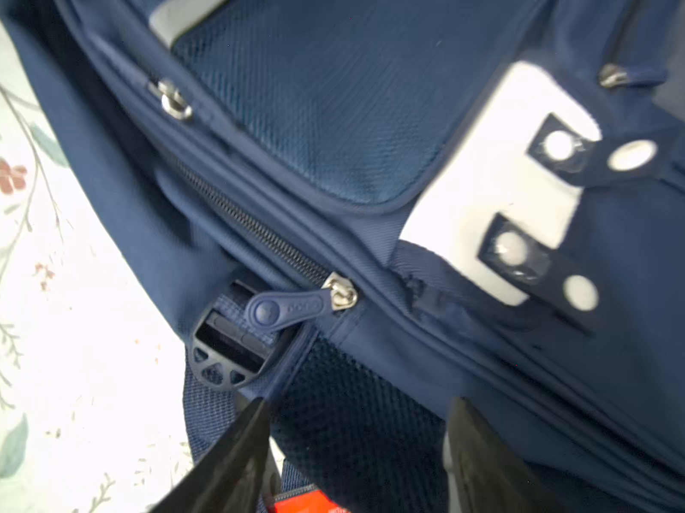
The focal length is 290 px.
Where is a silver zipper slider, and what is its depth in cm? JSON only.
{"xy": [275, 311], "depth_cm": 10.0}
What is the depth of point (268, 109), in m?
0.10
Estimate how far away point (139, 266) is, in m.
0.11
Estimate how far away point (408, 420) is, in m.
0.11
